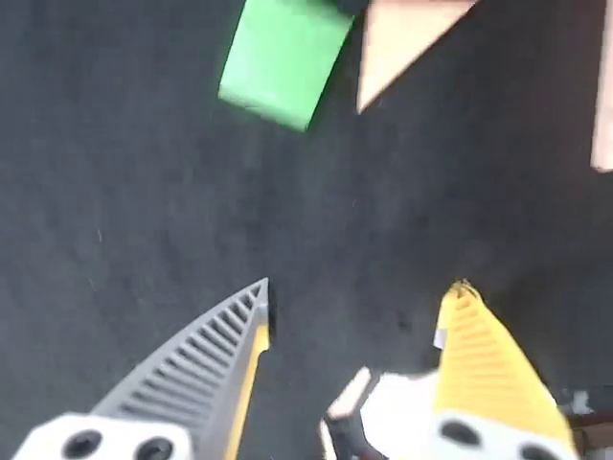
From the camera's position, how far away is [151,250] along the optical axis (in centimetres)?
19.5

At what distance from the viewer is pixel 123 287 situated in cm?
20.4

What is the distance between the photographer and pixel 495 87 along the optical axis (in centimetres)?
17.3

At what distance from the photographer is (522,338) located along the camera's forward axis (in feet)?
0.803

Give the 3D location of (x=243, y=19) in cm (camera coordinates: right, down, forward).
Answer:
(-1.7, -6.7, 14.4)

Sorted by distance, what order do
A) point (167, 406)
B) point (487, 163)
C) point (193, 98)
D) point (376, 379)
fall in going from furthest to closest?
point (376, 379), point (487, 163), point (193, 98), point (167, 406)

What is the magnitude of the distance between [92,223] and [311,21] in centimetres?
12.1

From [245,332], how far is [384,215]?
11.0 centimetres

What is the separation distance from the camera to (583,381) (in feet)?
0.834

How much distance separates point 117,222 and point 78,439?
0.420 ft

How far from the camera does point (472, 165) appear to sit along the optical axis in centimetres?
18.9

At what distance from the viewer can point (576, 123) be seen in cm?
18.4

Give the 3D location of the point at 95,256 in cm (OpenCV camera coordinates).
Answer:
(-8.9, 1.4, 19.4)

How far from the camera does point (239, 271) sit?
0.205m

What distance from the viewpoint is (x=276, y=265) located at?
0.206m

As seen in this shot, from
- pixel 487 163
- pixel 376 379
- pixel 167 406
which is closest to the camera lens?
pixel 167 406

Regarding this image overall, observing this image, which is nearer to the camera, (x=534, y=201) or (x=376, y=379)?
(x=534, y=201)

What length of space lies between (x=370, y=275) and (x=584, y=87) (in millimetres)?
119

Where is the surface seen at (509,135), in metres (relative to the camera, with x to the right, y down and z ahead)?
(0.089, -0.037, 0.184)

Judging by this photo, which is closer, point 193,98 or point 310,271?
point 193,98

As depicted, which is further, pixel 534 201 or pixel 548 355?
pixel 548 355

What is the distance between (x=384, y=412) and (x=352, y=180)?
15.3 centimetres

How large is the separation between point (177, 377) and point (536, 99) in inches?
6.71
